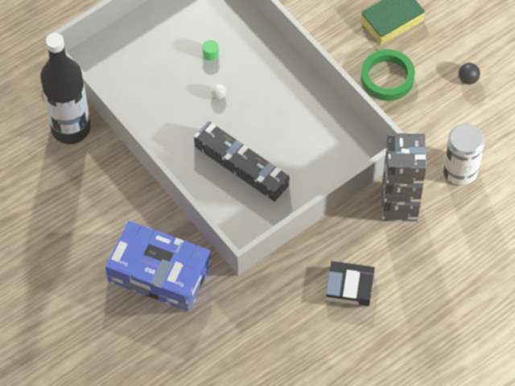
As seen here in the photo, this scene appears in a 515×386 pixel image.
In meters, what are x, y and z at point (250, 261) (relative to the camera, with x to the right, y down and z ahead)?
(-0.012, 0.125, 3.300)

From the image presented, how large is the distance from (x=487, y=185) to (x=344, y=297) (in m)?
0.37

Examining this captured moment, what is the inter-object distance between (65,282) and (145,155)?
11.03 inches

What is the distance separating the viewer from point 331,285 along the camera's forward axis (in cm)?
327.0

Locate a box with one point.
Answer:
(403, 177)

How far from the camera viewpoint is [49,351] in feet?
10.63

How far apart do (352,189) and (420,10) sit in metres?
0.42

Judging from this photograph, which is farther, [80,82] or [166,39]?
[166,39]

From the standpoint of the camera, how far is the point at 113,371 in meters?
3.22

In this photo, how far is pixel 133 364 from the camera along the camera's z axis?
3227mm

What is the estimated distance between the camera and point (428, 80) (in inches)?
138.18

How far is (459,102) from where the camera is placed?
3485 mm

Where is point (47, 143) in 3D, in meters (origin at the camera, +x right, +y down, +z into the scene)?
(-0.398, -0.094, 3.445)

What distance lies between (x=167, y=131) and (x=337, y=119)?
1.065 feet

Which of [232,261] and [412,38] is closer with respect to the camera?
[232,261]

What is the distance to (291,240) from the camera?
3345 millimetres

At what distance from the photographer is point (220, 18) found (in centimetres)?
357.6
